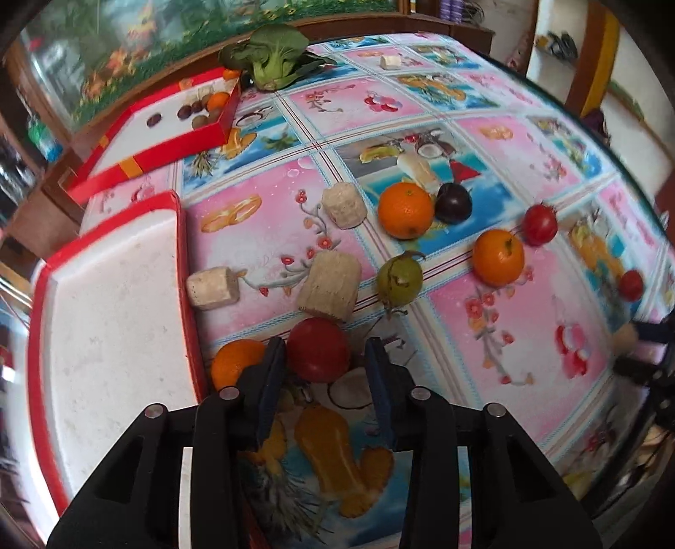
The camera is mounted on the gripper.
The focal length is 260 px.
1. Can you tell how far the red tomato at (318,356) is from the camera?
11.1 cm.
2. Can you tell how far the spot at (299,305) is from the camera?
12.9 cm.
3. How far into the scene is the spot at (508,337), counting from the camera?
12.5 cm.
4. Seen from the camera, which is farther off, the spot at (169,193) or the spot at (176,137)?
The spot at (176,137).
